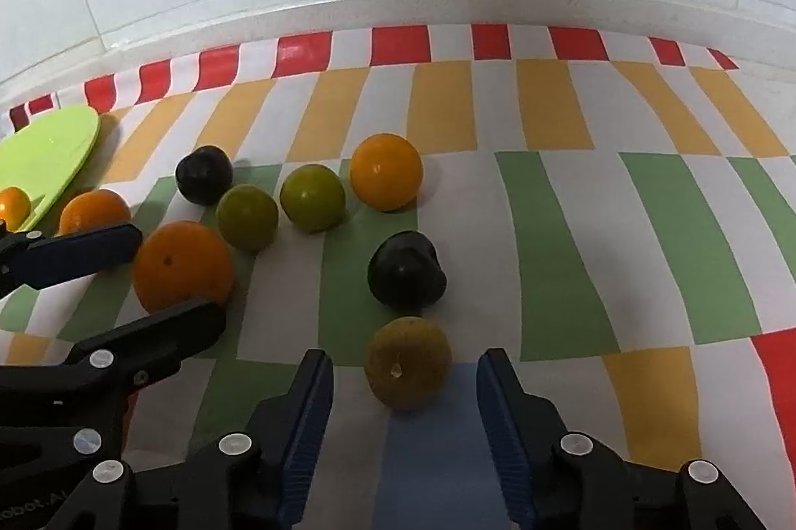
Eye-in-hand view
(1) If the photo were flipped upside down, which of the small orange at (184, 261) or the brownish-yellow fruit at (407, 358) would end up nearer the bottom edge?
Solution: the small orange
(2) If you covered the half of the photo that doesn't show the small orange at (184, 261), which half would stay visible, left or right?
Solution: left
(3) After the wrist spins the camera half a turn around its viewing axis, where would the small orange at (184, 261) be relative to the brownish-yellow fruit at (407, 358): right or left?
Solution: right
